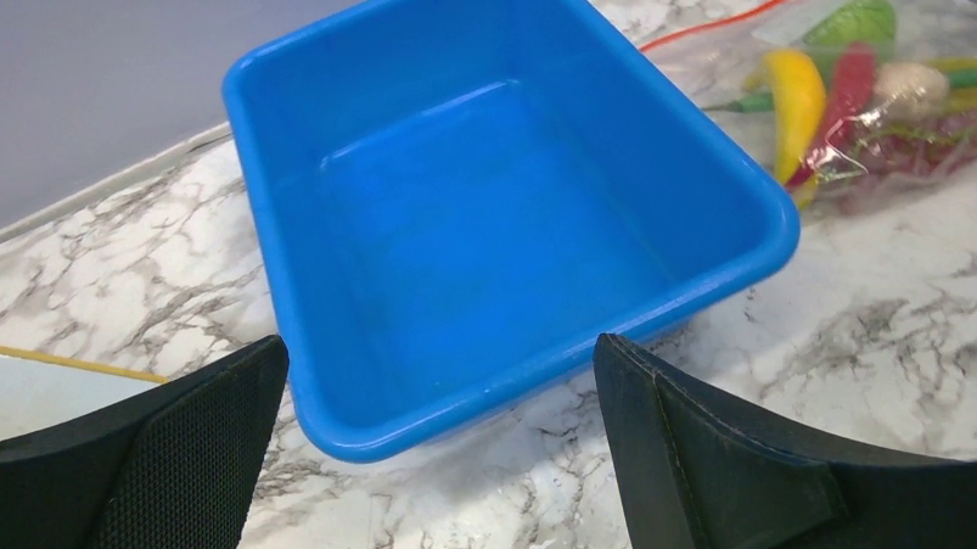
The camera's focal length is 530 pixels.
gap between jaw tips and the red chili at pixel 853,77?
17.5 inches
